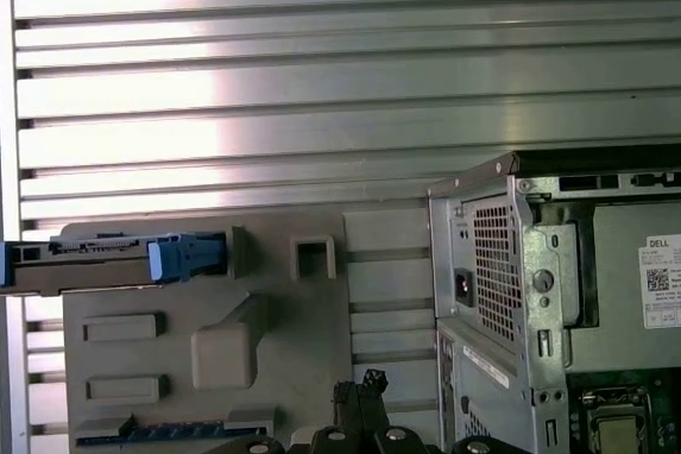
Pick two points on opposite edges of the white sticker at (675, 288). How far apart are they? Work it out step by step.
Physical size ≈ 4.2 cm
Edges: (673, 236), (678, 326)
Size in pixels = √((678 − 673)² + (326 − 236)²) = 90 px
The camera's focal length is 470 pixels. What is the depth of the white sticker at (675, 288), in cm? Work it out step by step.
Distance = focal length × physical size / size in pixels = 470 × 4.2 / 90 = 21.9 cm
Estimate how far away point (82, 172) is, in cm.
36.8
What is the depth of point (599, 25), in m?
0.380
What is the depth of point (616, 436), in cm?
34.6
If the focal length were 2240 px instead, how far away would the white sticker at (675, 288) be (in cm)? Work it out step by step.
Distance = focal length × physical size / size in pixels = 2240 × 4.2 / 90 = 104.5 cm
